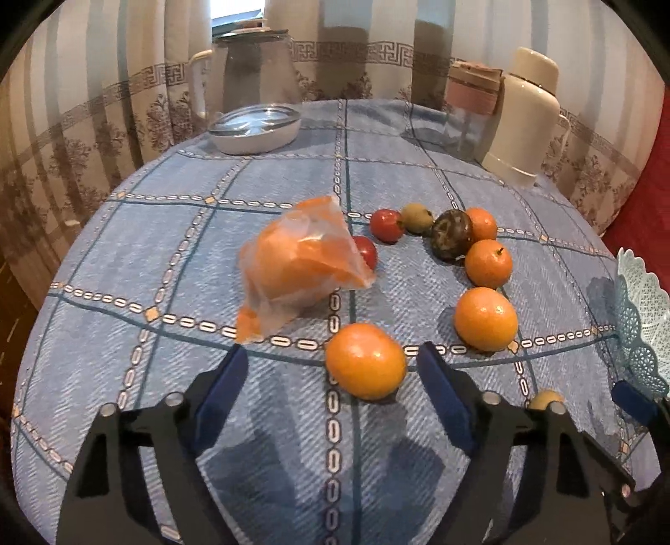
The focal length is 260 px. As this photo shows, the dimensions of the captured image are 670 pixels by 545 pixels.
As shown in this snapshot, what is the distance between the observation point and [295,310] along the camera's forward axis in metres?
0.15

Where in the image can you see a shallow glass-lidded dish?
(256, 130)

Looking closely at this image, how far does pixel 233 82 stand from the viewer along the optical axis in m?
0.28

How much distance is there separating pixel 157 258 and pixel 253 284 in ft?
0.35

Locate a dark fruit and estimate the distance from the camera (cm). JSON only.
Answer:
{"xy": [450, 234], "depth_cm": 18.6}

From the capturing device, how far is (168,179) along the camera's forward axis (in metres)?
0.25

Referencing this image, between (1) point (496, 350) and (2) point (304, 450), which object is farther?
(1) point (496, 350)

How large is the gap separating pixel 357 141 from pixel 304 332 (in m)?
0.32

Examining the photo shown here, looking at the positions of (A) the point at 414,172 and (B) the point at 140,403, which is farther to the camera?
(A) the point at 414,172

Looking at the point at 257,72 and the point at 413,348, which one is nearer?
the point at 413,348

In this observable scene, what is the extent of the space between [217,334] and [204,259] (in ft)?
0.22

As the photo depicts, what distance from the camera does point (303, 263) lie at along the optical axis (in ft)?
0.42

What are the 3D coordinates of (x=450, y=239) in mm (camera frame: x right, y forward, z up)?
(93, 186, 29)

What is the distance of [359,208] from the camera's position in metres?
0.24

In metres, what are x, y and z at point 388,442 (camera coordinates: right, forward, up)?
(0.029, 0.109, -0.084)

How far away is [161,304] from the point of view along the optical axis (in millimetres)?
152

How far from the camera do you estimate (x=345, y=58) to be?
15.82 inches

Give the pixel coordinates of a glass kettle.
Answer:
(256,63)

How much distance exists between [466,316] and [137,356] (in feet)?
0.68

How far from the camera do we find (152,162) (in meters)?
0.27
